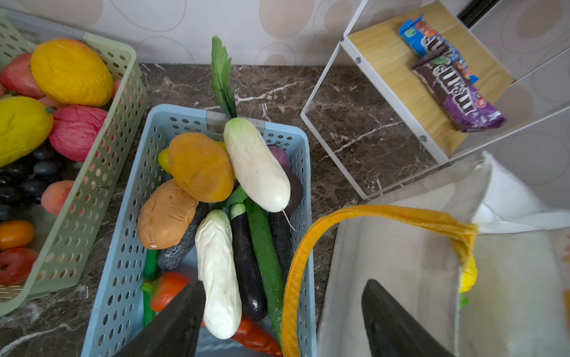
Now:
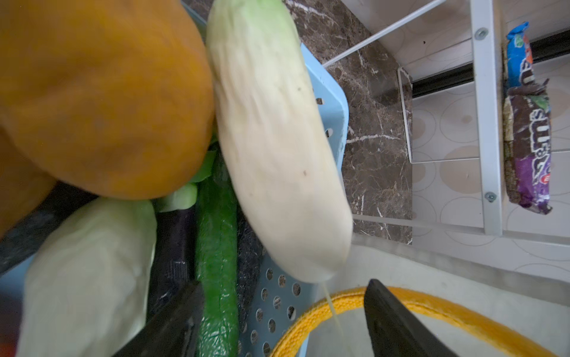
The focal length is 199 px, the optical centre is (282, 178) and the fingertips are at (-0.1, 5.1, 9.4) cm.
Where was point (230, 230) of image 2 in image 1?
[263, 218]
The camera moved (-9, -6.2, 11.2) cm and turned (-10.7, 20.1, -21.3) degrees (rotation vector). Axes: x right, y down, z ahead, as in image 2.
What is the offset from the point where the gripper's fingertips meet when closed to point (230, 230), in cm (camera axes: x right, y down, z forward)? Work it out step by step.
Same point in image 1: (263, 218)
Lens distortion: small
With the camera's turn undone = (263, 218) rotated by (10.7, -20.1, 21.3) degrees = (181, 159)
Parallax in y = 159 - 230 = -71 px
Pixels from centre = 159 - 178 = -19 px
Depth = (focal length * move down - pixels from centre * move ahead) / parallax = (199 * (-6.2) - (-19) * 11.2) / (-71) = (-1233.8 - (-212.8)) / (-71) = -1021 / (-71) = 14.4 cm
Right of the camera: about -3.8 cm
Down from the camera: about 3.5 cm
Offset = (right, down, depth) - fingertips = (-3.8, 3.5, 14.4) - (-0.1, 5.1, 9.4) = (-3.7, -1.6, 5.0) cm
If I closed now, would that point be between the fingertips? no
